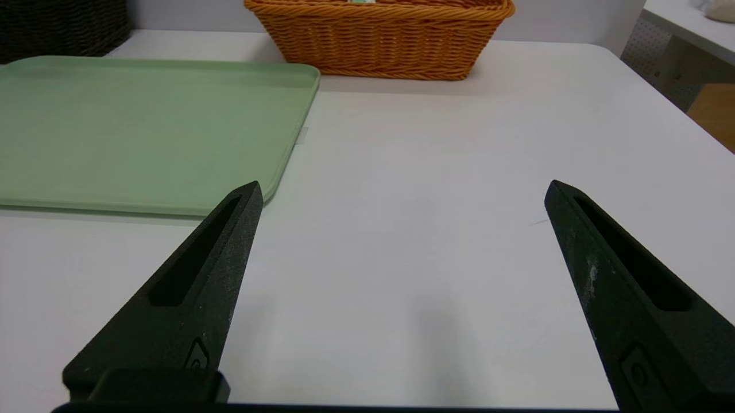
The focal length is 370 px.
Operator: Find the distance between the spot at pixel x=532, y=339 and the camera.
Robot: around 7.9in
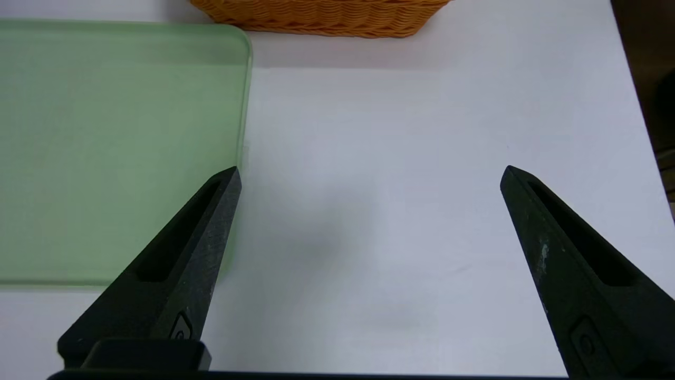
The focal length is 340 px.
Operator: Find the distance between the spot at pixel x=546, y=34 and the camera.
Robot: around 15.0in
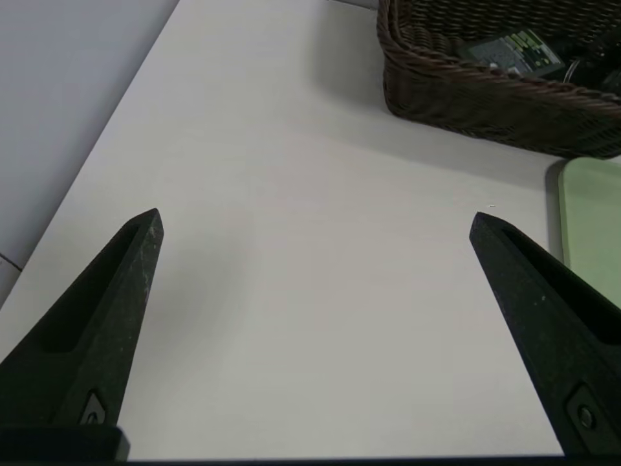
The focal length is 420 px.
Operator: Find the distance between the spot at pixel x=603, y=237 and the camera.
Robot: around 15.4in
